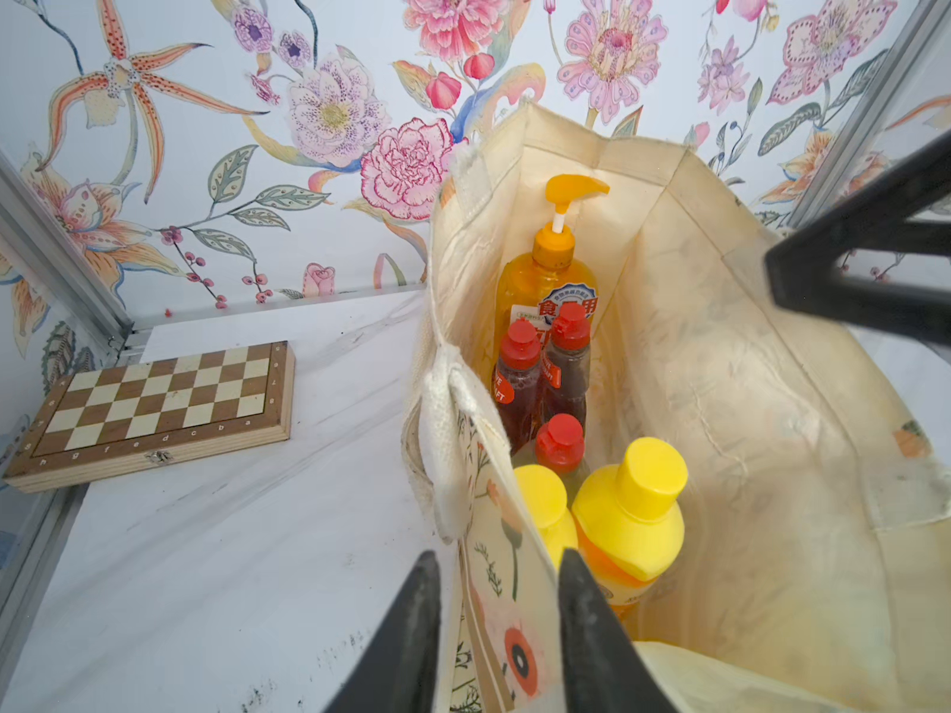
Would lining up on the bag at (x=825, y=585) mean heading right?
Yes
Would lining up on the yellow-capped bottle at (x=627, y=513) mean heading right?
Yes
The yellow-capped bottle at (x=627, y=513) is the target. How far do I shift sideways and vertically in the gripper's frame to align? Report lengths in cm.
right 5.4; down 4.8
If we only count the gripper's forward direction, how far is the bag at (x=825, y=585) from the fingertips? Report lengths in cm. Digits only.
5.2
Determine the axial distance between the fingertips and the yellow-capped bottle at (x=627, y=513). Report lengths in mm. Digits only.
60
